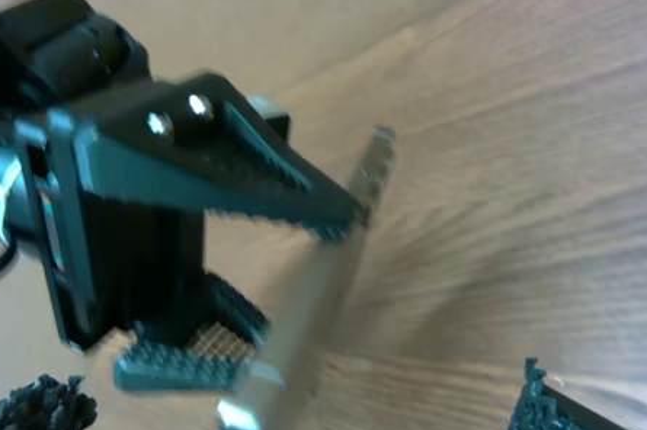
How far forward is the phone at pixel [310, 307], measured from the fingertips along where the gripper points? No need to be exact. 28 mm
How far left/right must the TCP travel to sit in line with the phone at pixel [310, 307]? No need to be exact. 3 mm to the right
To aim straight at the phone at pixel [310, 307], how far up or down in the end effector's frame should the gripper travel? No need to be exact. 5 mm up
